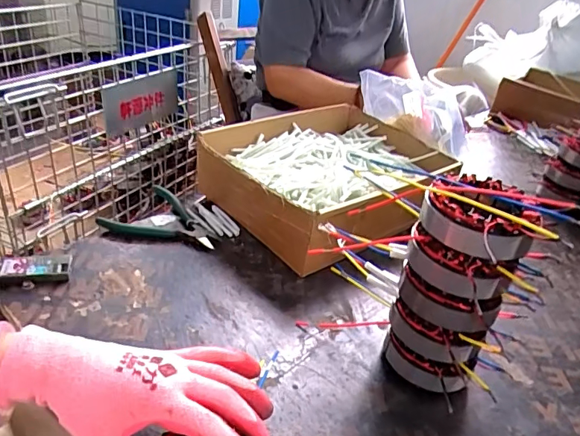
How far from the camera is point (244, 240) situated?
60.7cm

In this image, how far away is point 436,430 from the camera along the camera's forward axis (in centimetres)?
41.2

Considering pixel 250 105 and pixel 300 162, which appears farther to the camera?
pixel 250 105

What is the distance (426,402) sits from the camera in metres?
0.437

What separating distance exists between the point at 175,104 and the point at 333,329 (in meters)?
1.043

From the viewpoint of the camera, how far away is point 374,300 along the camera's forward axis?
1.777ft

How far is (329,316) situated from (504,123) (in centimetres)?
79.8

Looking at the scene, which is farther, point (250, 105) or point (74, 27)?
point (74, 27)

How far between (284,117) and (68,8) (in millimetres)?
1233

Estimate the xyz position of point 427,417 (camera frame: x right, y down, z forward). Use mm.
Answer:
(123, 178, 422)

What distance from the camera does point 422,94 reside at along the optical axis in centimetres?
75.6

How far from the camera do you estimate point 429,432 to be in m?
0.410

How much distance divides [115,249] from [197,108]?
96.9cm

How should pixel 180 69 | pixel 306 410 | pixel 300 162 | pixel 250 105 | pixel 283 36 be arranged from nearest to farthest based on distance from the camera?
pixel 306 410 < pixel 300 162 < pixel 283 36 < pixel 250 105 < pixel 180 69

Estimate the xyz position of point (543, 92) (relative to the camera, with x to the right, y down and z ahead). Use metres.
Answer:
(0.587, -0.289, 1.089)

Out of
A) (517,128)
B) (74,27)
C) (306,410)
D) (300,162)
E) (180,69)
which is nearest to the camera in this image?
(306,410)

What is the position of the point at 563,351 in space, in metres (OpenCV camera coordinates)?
(0.302, 0.147, 0.521)

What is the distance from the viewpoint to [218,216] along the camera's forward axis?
63.5 cm

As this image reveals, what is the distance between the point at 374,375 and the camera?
456 mm

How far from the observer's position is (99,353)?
0.331 meters

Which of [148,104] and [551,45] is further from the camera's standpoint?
[551,45]

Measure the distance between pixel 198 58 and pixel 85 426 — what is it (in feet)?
3.824

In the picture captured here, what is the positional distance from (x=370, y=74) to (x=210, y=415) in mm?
614
